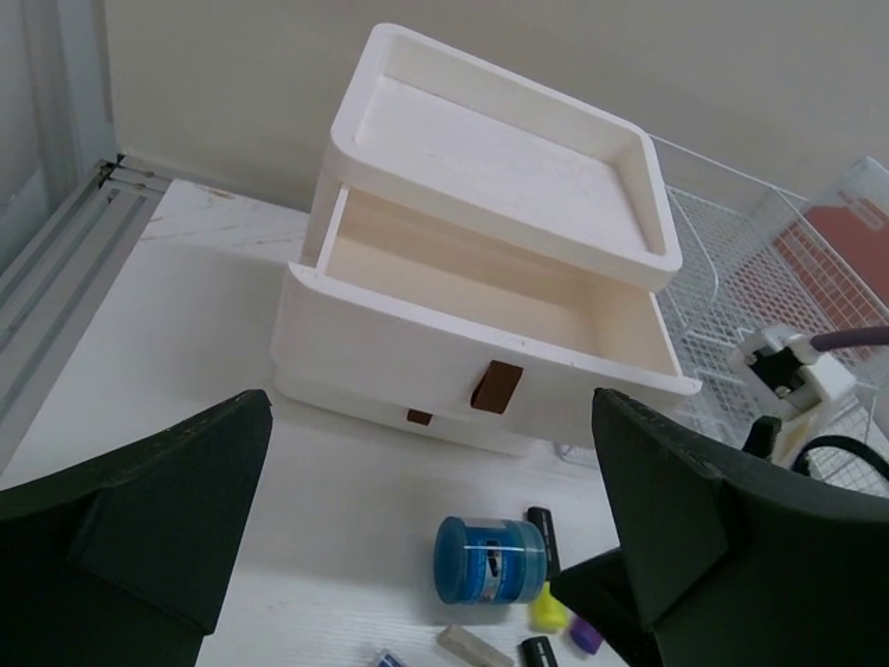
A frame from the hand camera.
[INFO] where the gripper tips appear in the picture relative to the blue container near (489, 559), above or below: above
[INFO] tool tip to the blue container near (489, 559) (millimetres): 294
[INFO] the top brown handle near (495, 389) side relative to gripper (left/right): right
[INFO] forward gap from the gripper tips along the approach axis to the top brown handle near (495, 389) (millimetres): 100
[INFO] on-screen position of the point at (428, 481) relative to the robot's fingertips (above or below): below
